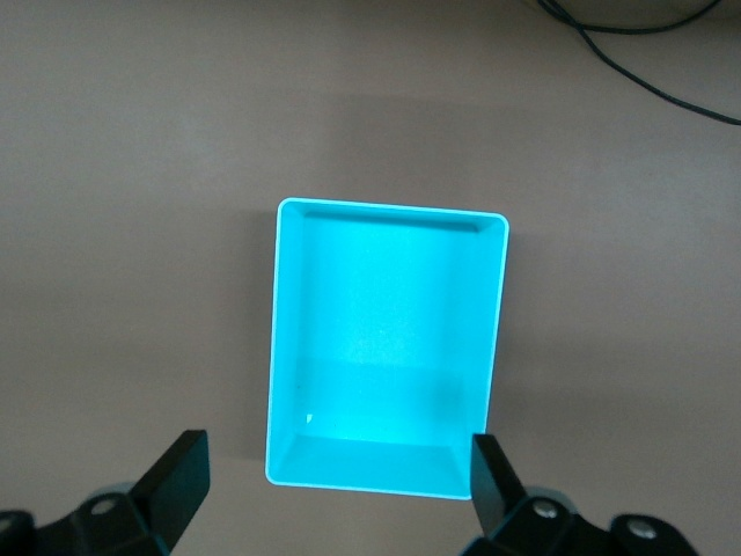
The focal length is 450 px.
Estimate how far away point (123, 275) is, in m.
0.59
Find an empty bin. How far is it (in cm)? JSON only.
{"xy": [276, 349], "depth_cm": 50.0}
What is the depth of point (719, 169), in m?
0.55
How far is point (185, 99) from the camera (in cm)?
55.8
